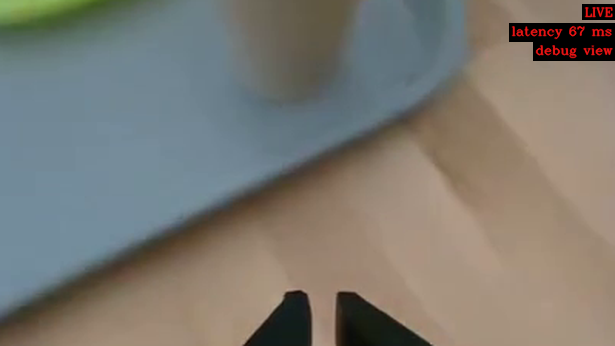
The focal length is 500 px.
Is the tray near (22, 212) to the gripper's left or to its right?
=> Left.
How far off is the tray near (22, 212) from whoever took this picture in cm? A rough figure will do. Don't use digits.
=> Twenty-four centimetres.
